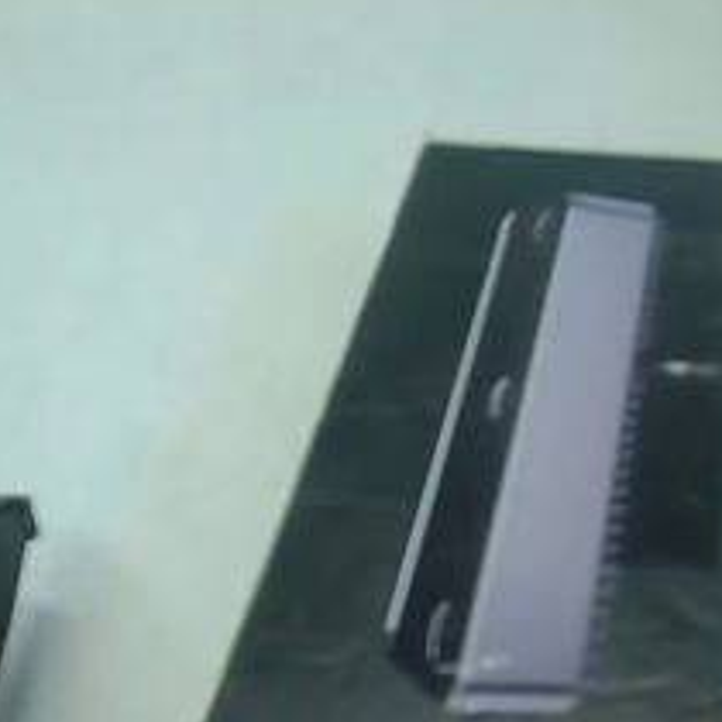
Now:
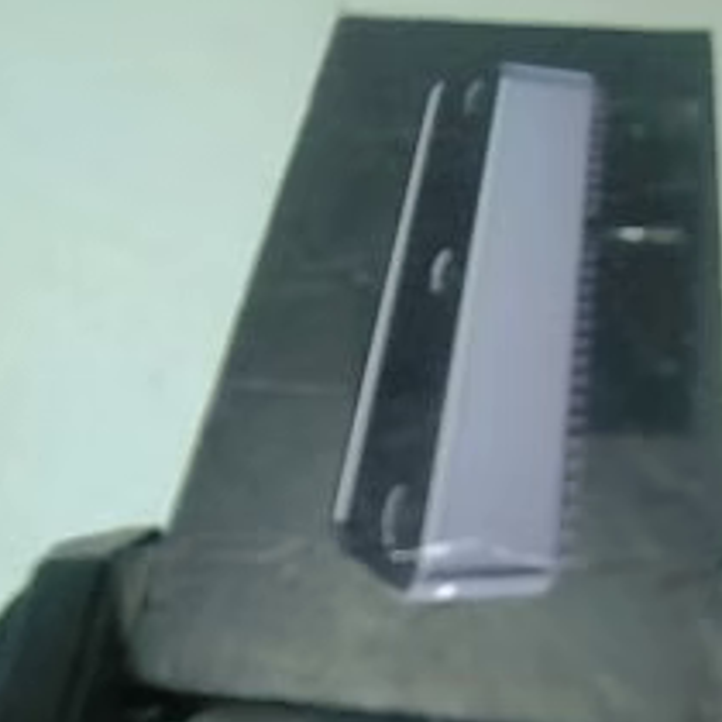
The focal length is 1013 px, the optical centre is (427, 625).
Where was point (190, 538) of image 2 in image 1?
moved
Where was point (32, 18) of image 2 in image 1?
out of view
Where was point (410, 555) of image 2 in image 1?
moved
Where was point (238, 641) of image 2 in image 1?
moved
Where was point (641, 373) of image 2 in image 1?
moved
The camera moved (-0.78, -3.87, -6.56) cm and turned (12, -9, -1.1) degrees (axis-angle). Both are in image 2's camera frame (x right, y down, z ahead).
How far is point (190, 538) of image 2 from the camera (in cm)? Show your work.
Match in image 1: it moved, so can't triangulate
Estimated depth ~ 9.6 cm
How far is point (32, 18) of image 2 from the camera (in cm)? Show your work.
Match in image 1: out of view, so can't triangulate
Estimated depth ~ 39.6 cm
